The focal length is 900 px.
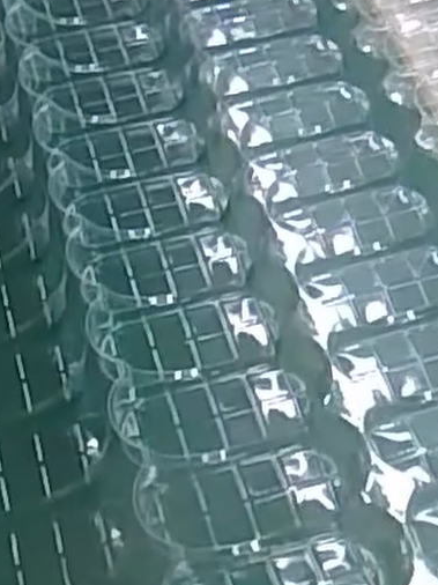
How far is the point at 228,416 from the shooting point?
0.319 m

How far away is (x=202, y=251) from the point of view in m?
0.352

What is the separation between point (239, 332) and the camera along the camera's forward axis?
33.8 centimetres

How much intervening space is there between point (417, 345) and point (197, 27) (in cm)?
18.7

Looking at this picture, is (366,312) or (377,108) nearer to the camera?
(366,312)

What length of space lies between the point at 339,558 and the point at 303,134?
0.578 ft

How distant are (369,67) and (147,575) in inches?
9.45

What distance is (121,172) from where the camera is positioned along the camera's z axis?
36.9cm

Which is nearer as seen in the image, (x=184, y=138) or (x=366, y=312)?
(x=366, y=312)

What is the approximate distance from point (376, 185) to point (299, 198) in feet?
0.110

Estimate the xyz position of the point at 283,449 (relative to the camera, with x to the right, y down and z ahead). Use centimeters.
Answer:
(2.2, 5.3, 31.4)

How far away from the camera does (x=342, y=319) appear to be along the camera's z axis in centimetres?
33.4

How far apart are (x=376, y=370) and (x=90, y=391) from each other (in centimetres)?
10.2

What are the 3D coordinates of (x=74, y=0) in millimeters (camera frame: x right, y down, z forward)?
(-69, -139, 421)

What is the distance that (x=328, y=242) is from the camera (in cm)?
35.8

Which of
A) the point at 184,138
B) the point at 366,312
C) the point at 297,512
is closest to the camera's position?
the point at 297,512

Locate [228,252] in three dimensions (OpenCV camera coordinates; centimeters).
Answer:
(0.3, -1.6, 35.3)

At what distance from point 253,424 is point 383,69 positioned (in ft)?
0.587

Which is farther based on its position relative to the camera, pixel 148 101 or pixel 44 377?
pixel 148 101

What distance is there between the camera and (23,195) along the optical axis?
363mm

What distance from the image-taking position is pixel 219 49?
1.341 ft

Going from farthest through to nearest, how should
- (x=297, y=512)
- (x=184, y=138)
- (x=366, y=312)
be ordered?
(x=184, y=138)
(x=366, y=312)
(x=297, y=512)

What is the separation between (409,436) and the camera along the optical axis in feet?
1.047
